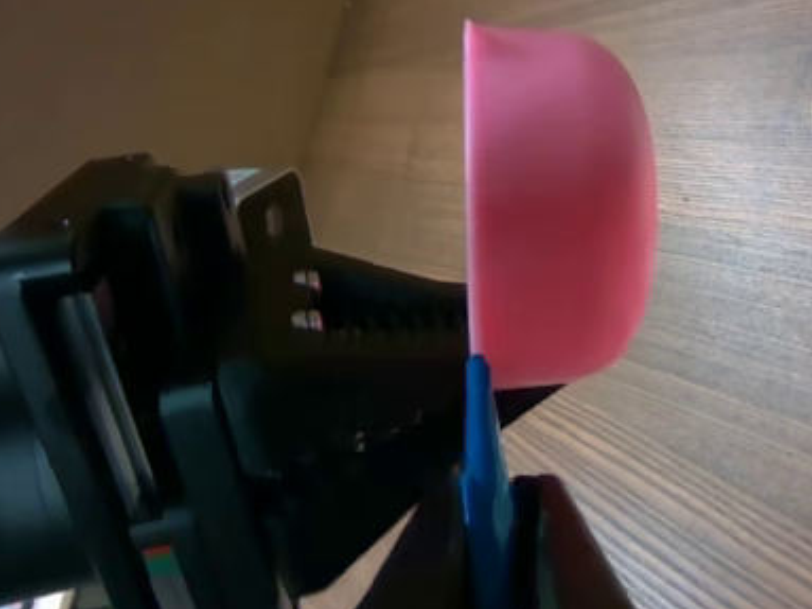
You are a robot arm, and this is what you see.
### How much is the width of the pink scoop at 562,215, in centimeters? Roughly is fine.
~3 cm

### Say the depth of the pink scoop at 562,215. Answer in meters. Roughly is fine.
~0.11 m

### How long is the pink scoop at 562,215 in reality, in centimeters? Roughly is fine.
~6 cm

